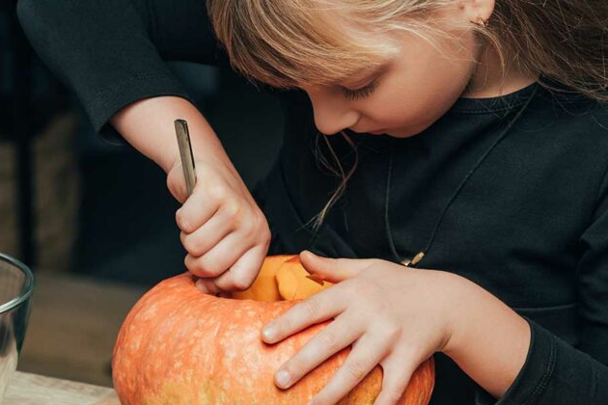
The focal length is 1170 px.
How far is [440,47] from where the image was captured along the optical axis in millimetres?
908

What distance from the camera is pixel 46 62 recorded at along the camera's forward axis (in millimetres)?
1141

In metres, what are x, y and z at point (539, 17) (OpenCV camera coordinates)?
(0.20, -0.15, 0.97)

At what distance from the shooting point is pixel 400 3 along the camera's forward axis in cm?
87

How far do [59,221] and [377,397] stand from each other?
6.39 ft

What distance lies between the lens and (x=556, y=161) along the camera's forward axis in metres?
1.00

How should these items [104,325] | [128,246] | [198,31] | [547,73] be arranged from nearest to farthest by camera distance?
[547,73]
[198,31]
[104,325]
[128,246]

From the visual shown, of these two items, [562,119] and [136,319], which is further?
[562,119]

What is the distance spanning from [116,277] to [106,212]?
269mm

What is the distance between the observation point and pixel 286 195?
3.90 ft

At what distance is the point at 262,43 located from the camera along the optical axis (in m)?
0.90

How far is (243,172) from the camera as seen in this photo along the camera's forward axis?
258 cm

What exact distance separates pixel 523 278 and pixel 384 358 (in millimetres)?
270

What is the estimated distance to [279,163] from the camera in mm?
1225

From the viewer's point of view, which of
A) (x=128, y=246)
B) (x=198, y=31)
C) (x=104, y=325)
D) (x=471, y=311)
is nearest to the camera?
(x=471, y=311)

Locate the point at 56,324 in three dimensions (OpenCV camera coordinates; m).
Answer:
(-0.50, 0.25, 2.38)

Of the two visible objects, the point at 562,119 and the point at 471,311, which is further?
the point at 562,119

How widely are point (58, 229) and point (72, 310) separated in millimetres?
278

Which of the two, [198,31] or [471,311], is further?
[198,31]

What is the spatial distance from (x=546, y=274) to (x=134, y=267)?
1804mm

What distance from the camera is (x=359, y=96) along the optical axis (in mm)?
909

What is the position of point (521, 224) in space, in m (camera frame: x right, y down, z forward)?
(0.19, 0.02, 1.01)

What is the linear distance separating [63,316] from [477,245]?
1537mm
